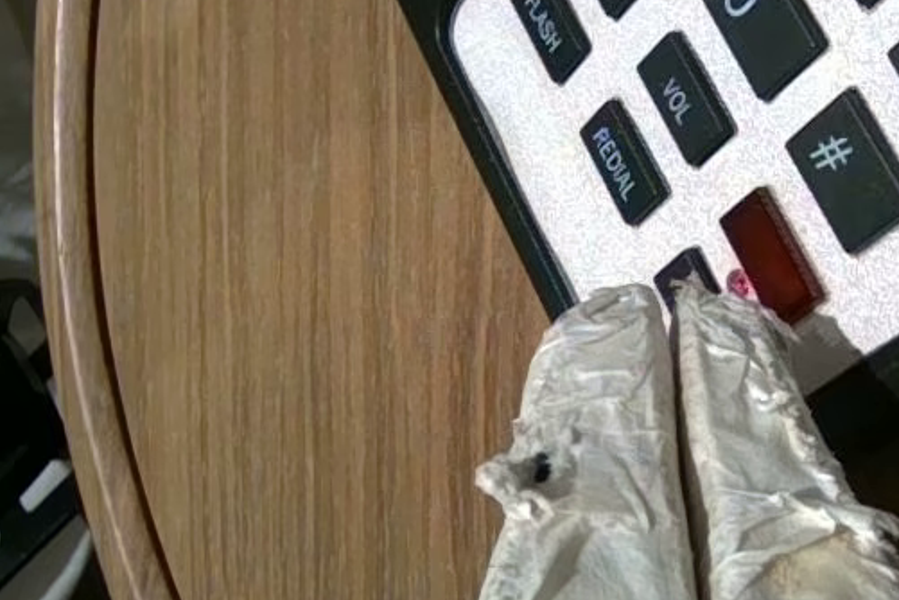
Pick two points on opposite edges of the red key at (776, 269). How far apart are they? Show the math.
Real size ≈ 1.5 cm
Edges: (740, 201), (802, 316)
Size in pixels = √((802 − 740)² + (316 − 201)²) = 131 px
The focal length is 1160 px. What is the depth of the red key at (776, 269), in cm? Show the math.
Distance = focal length × real size / size in pixels = 1160 × 1.5 / 131 = 13.3 cm
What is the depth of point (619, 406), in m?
0.100
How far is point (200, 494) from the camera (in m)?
0.272
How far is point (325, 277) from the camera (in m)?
0.237
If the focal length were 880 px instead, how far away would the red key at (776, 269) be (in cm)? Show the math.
Distance = focal length × real size / size in pixels = 880 × 1.5 / 131 = 10.1 cm
